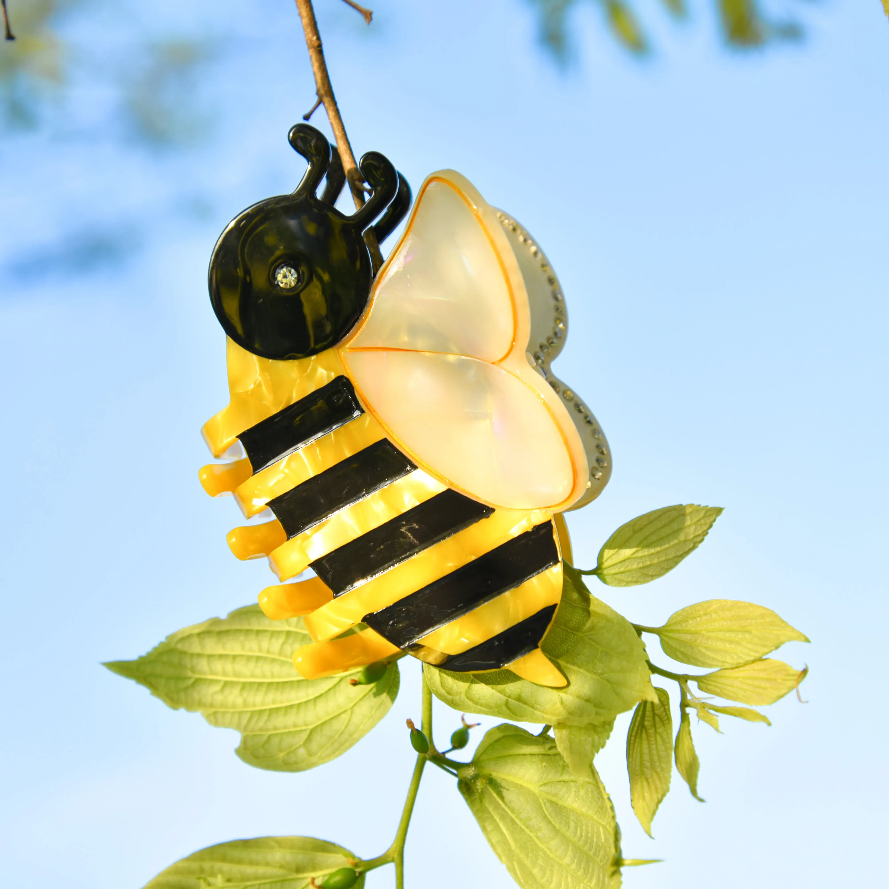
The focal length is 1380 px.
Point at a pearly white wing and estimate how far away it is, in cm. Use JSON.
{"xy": [463, 360], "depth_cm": 23.7}
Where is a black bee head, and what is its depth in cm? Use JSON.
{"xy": [301, 257], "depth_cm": 23.7}
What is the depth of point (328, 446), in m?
0.244
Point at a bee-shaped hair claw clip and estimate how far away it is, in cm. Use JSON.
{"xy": [401, 422], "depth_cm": 23.9}
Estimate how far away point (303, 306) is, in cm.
23.8
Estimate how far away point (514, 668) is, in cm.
24.7
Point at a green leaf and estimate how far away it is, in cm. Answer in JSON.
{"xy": [262, 691], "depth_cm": 27.0}
